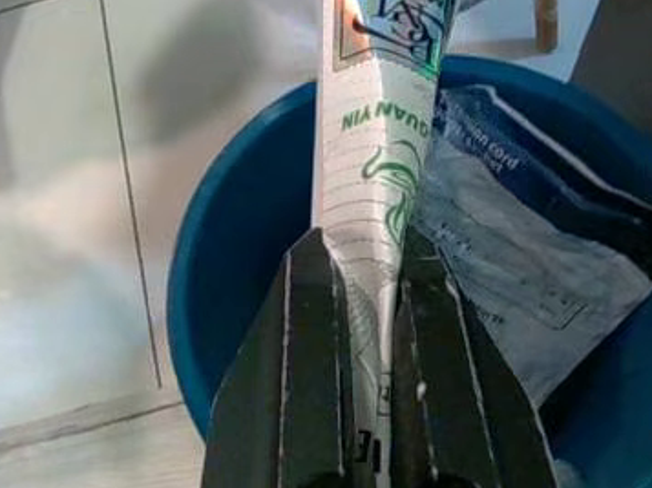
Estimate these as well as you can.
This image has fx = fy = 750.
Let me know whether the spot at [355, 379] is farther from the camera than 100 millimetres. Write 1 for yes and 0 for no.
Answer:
0
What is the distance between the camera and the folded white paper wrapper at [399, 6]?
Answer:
11.3 centimetres
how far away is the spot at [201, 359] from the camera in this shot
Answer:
41.9 centimetres
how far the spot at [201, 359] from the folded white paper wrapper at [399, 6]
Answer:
33.2 centimetres
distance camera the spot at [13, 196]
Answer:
82.1 centimetres
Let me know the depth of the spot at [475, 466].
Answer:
6.8 centimetres
